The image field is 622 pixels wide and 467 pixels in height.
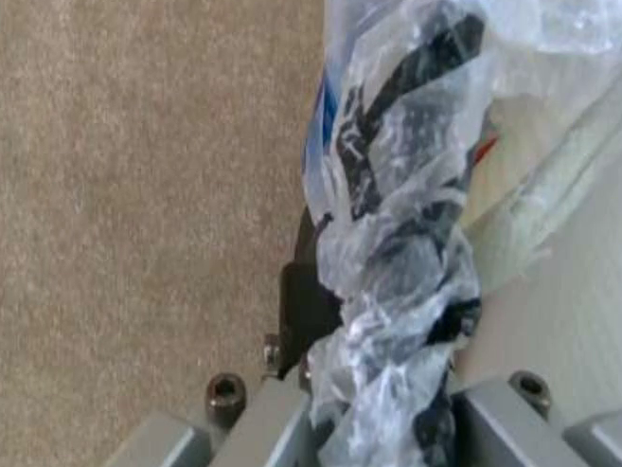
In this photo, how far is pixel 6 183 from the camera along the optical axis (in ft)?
1.224

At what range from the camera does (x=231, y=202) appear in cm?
40.2

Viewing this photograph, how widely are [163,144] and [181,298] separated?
102mm

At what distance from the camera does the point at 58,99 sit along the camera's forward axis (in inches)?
15.31

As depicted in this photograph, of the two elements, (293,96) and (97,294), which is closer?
(97,294)

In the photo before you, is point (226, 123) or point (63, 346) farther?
point (226, 123)

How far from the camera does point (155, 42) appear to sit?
1.343ft

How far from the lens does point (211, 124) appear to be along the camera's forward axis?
40.8cm

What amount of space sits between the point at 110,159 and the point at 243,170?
4.46 inches

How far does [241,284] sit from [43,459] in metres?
0.188

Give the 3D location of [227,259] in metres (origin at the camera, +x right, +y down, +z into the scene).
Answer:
(-0.072, 0.017, 0.395)

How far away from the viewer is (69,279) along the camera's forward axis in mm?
372

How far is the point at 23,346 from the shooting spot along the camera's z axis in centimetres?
35.9

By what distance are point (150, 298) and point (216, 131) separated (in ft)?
0.403

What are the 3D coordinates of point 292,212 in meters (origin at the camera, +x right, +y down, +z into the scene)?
(-0.017, -0.014, 0.410)

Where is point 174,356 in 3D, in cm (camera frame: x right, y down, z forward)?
(-11.3, 7.7, 37.8)

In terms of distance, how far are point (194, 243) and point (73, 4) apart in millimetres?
192

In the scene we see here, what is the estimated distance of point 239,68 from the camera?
1.376 ft

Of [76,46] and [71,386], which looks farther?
[76,46]

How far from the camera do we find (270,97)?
42.1 cm

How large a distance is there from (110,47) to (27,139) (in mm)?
91
